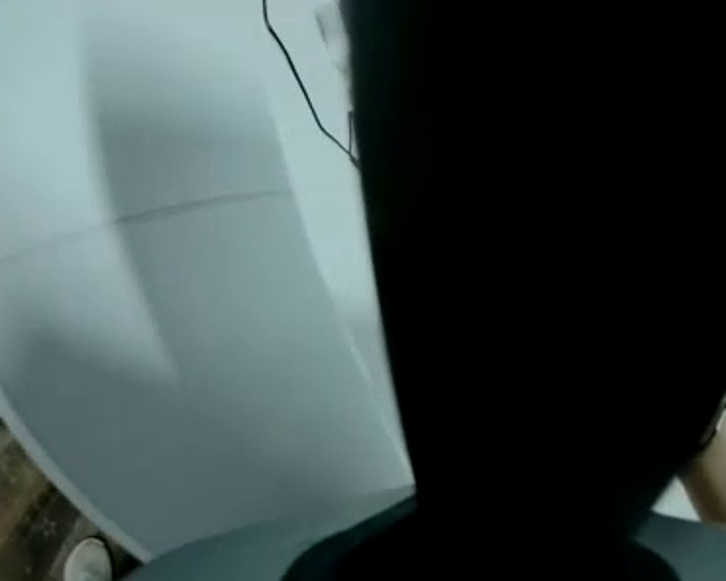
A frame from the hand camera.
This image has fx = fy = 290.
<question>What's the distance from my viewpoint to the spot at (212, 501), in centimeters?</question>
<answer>10.4 centimeters or so.</answer>
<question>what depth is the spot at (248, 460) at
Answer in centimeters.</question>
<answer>Depth: 12.4 centimeters.</answer>
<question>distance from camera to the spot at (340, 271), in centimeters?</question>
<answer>Depth: 26.9 centimeters.</answer>
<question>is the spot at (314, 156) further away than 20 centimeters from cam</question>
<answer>Yes</answer>
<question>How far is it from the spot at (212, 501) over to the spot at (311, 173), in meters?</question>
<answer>Around 0.248 meters.</answer>
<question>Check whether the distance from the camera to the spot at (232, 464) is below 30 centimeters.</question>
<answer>Yes</answer>
